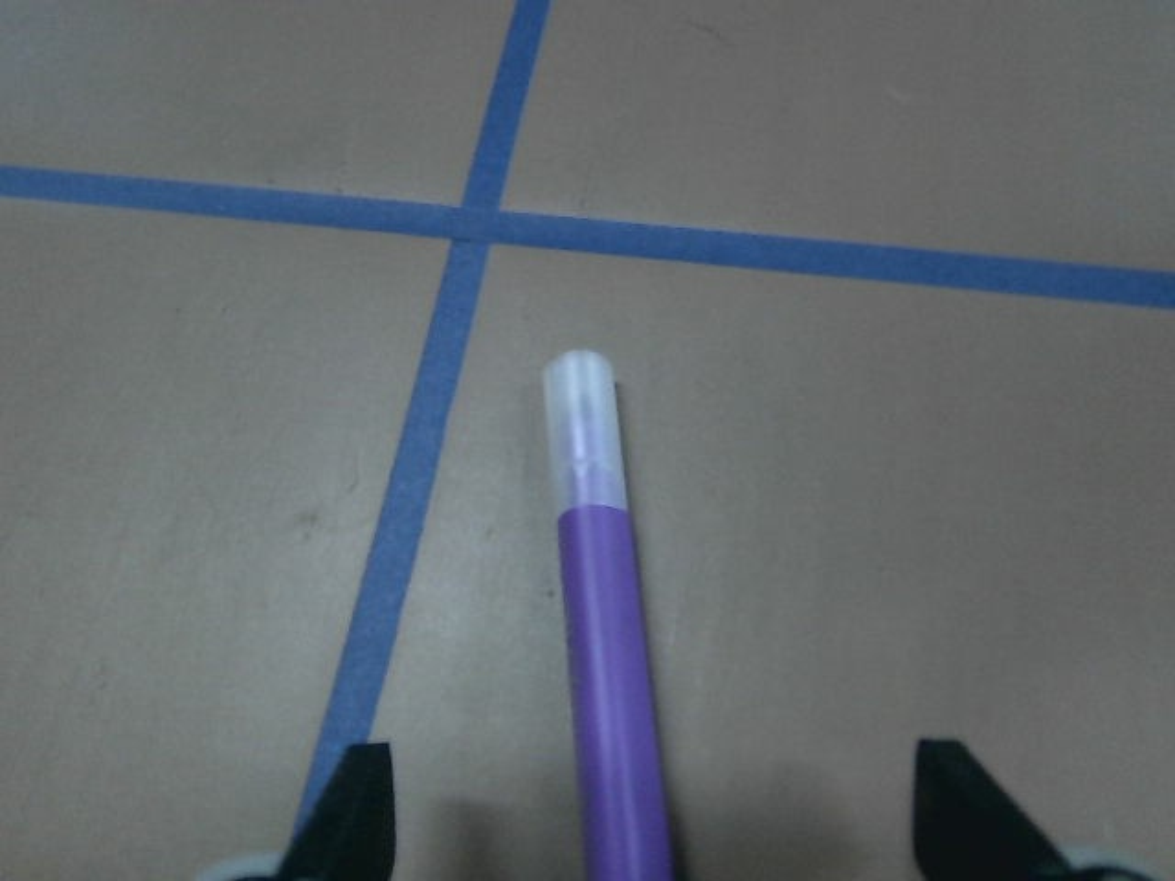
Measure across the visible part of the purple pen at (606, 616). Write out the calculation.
True size ≈ 1.5 cm
Edge pixels: (568, 620), (641, 613)
Size in pixels = √((641 − 568)² + (620 − 613)²) = 73 px
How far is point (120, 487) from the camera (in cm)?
19.6
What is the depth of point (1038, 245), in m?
0.199
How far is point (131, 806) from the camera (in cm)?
16.9
